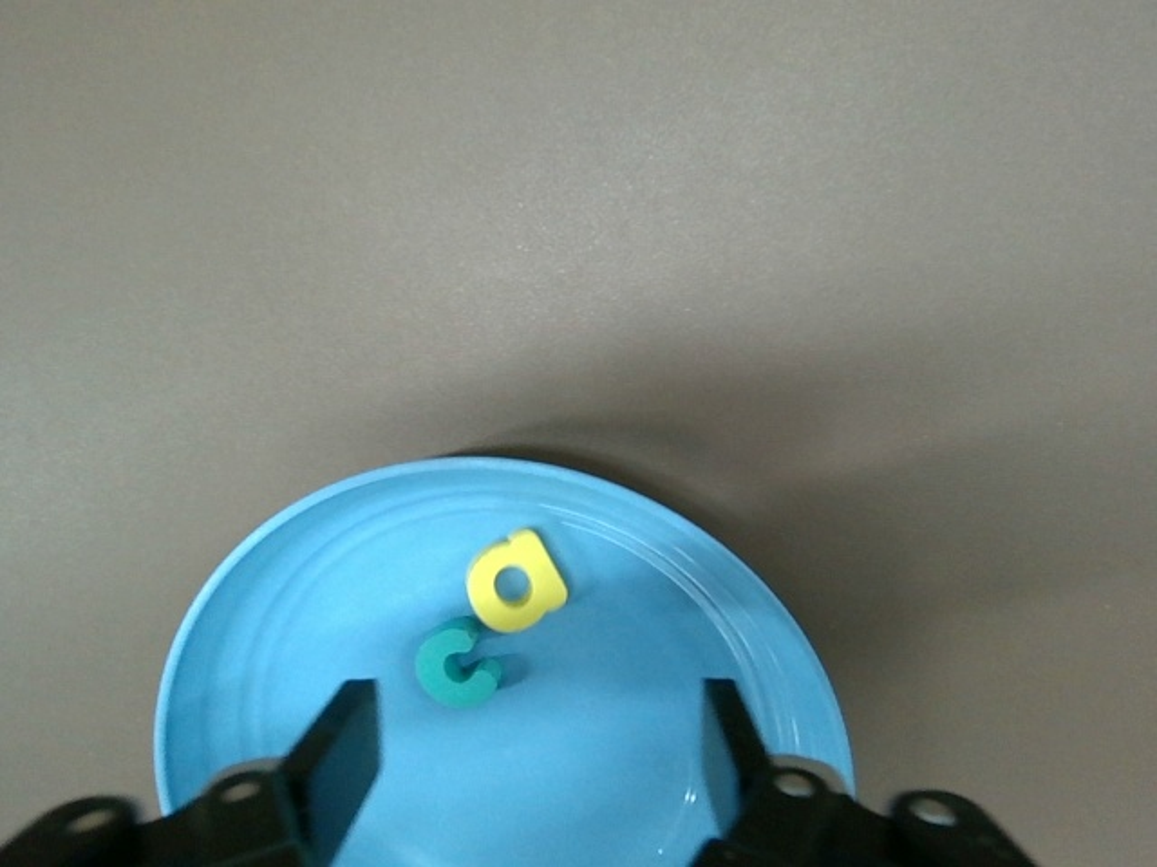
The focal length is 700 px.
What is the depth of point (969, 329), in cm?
18.4
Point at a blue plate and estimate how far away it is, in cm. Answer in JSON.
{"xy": [575, 768], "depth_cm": 21.3}
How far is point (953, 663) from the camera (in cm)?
20.1
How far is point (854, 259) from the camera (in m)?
0.183
